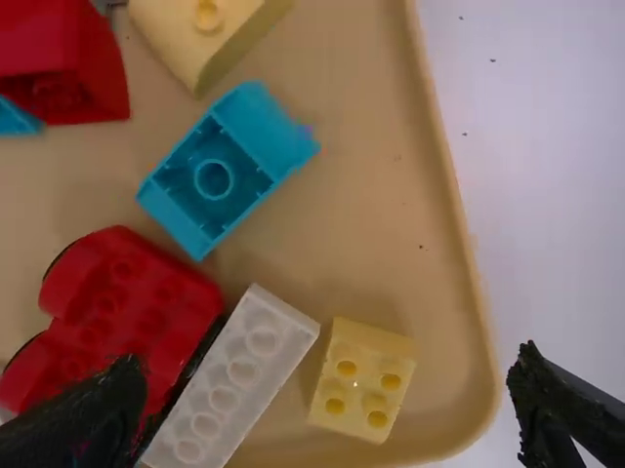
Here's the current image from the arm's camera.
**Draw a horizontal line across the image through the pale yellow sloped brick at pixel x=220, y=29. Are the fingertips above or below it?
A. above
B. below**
B

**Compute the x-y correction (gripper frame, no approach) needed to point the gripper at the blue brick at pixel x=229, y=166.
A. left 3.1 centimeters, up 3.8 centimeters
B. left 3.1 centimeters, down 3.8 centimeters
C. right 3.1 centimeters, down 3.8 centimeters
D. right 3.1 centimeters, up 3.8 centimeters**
A

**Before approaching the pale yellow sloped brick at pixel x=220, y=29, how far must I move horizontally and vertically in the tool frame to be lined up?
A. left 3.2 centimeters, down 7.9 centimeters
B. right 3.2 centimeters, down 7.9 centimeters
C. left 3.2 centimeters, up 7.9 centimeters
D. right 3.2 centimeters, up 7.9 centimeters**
C

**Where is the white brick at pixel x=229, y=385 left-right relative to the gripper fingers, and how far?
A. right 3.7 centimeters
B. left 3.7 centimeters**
B

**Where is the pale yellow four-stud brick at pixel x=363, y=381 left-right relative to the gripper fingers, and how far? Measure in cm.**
right 1.5 centimeters

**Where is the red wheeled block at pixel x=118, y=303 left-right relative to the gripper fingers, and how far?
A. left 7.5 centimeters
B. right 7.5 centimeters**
A

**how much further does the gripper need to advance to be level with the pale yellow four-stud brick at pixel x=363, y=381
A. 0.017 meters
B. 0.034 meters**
B

